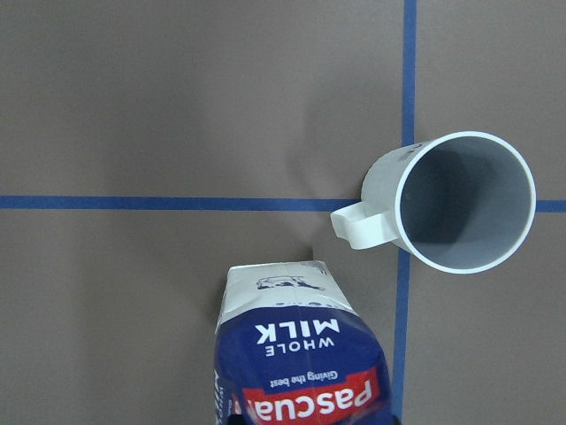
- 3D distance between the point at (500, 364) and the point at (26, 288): 39.5 cm
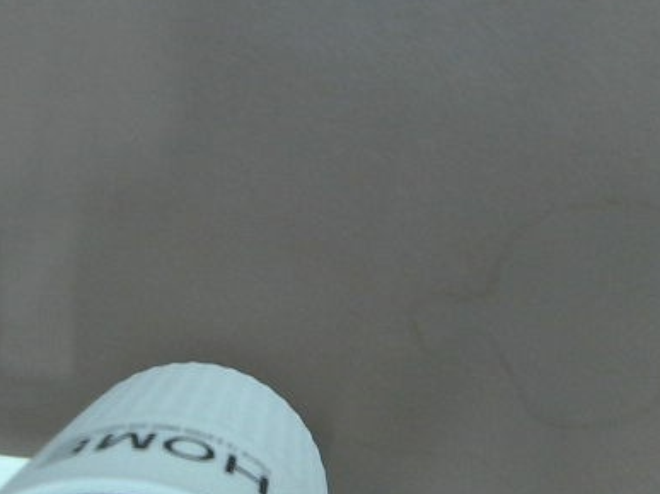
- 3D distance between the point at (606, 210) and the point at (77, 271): 15.8 cm
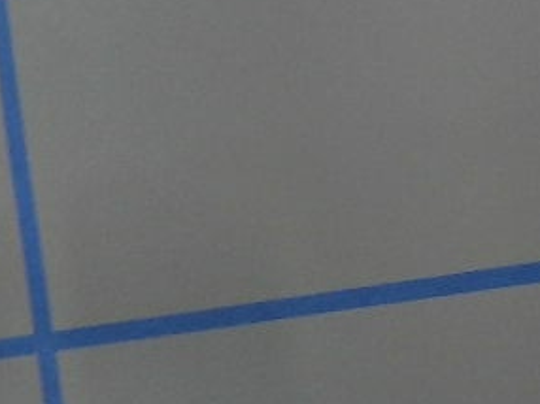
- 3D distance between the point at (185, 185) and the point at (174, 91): 4.7 cm
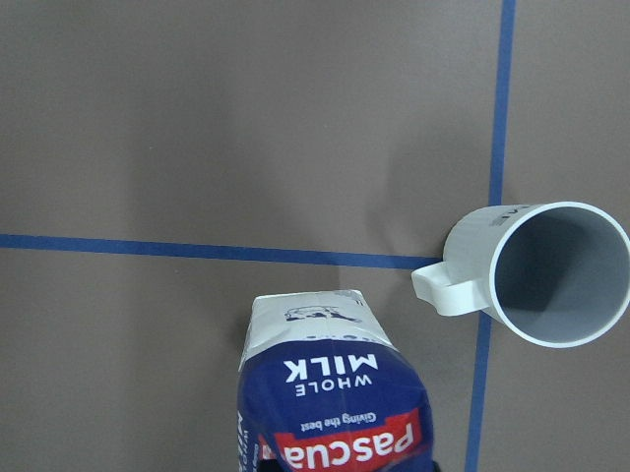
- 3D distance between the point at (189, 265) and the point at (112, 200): 7.4 cm
